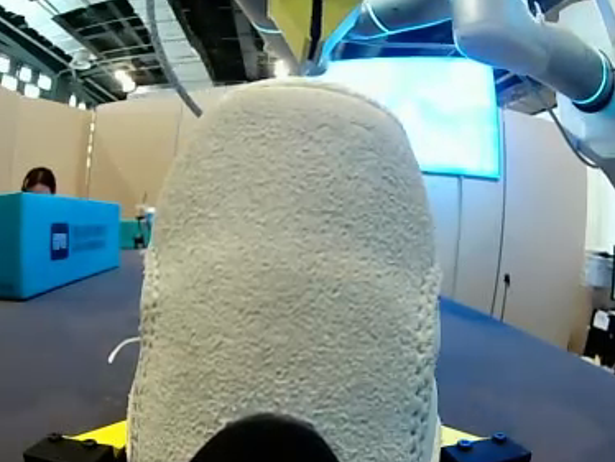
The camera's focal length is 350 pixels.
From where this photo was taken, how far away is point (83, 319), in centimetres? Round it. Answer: Looks like 30 cm.
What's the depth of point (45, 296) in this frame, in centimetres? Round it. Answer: It's roughly 36 cm from the lens.
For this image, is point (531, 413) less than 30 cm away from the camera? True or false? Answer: true
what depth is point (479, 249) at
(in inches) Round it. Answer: Roughly 87 in.
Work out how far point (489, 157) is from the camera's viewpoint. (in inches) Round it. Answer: The camera is 60 in from point (489, 157).
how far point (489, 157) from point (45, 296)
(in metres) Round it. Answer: Estimated: 1.76 m.
